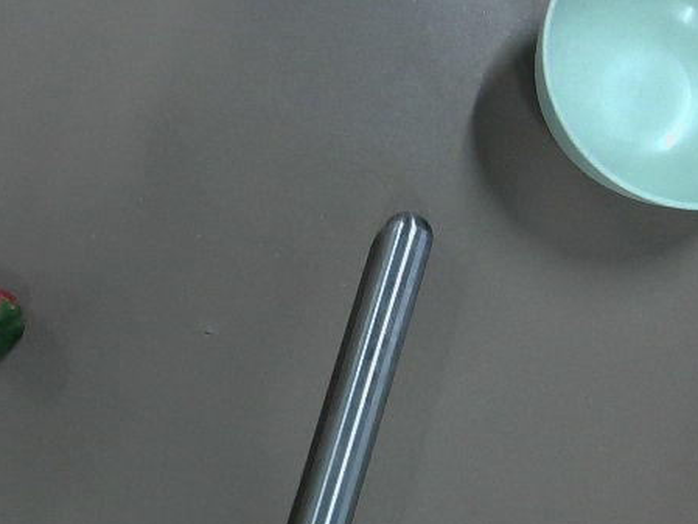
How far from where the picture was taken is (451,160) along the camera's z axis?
363mm

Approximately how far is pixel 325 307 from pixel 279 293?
0.024 metres

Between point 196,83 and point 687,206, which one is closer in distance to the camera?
point 687,206

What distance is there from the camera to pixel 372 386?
1.095ft

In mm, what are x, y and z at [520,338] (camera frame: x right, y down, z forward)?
(83, 37, 361)

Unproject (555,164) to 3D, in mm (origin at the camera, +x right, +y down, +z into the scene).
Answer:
(103, -49, 367)

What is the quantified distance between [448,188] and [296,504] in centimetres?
17.1

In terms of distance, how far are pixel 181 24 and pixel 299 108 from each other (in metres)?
0.073

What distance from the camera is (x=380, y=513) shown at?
351 mm

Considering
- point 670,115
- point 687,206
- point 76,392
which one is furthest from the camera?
point 670,115

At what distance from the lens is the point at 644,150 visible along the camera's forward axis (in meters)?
0.361

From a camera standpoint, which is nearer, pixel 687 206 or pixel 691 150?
pixel 687 206

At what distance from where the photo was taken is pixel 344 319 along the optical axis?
354 millimetres

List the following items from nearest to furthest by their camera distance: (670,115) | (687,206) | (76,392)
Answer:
(687,206)
(76,392)
(670,115)

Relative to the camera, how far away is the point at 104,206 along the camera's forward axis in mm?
347

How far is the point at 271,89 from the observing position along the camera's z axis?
35.7 cm

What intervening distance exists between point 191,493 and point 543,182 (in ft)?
0.754

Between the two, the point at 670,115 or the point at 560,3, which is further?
the point at 670,115

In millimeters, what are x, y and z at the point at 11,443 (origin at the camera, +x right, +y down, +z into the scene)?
(-162, 88, 337)

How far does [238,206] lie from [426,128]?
0.102 m

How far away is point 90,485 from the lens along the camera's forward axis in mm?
340

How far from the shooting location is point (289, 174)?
35.5 cm

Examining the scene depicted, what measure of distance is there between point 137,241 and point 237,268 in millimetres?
51
